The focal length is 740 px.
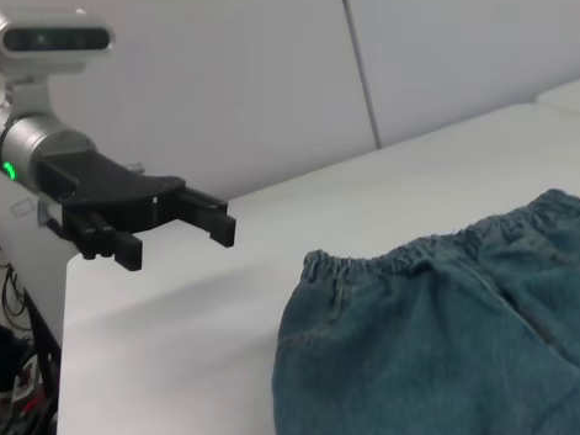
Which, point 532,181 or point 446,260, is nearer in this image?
point 446,260

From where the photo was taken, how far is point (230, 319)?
60.1 centimetres

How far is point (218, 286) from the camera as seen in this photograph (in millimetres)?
662

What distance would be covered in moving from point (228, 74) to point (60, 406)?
0.412 metres

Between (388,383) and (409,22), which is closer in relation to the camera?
(388,383)

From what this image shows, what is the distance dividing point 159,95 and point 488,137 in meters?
0.363

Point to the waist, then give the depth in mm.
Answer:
(405,259), 576 mm

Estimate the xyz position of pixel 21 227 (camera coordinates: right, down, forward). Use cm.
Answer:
(-51.2, 1.9, 143.3)

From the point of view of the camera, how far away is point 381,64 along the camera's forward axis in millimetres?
862

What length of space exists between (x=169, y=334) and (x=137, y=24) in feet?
1.139

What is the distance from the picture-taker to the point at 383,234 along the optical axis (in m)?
0.667

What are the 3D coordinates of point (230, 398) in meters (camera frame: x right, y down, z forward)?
(-0.040, 0.122, 0.502)

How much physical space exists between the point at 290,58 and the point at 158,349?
386 millimetres

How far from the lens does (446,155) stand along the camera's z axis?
80.6cm

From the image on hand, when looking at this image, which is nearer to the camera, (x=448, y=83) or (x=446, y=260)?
(x=446, y=260)

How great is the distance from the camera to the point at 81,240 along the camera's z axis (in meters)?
0.447

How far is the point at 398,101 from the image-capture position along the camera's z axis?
0.884m

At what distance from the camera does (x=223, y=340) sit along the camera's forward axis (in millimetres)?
573
